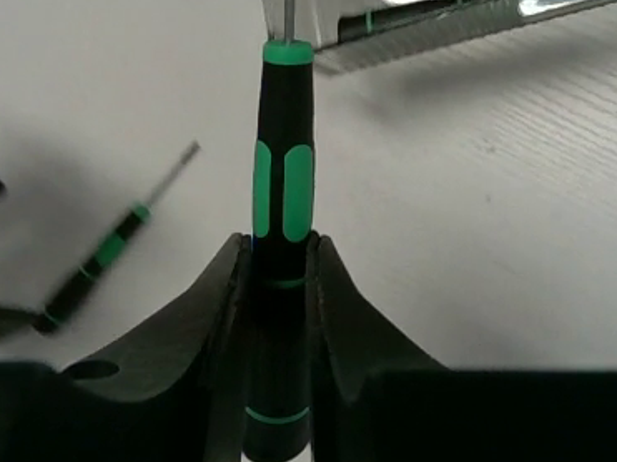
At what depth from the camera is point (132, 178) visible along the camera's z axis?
37.6 cm

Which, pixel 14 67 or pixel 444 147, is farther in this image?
pixel 14 67

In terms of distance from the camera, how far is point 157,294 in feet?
1.23

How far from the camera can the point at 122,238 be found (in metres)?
0.37

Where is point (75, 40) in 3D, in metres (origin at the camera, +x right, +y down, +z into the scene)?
(-0.141, -0.115, 0.385)

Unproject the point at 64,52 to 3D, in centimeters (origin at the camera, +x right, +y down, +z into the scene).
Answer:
(-14.9, -10.9, 38.9)

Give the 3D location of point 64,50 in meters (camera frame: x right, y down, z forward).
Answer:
(-0.149, -0.110, 0.389)

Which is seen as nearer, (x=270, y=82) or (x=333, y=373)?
(x=333, y=373)

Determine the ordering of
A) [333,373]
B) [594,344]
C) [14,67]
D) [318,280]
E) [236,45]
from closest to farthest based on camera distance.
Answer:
[333,373]
[318,280]
[594,344]
[236,45]
[14,67]

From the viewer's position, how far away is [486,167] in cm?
30.4

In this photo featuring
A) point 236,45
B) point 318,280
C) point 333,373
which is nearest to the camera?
point 333,373

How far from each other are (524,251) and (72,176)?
0.26m

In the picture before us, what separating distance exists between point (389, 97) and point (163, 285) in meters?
0.16

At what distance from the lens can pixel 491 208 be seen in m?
0.30

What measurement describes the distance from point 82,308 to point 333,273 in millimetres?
309

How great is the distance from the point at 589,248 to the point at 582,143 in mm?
47

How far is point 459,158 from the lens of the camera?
308 mm

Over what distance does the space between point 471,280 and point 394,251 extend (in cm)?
3.9

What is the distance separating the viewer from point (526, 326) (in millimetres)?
303

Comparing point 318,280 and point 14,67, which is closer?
point 318,280

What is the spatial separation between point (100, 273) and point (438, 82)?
219mm

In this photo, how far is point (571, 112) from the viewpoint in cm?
28.9

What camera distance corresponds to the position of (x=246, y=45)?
0.34m
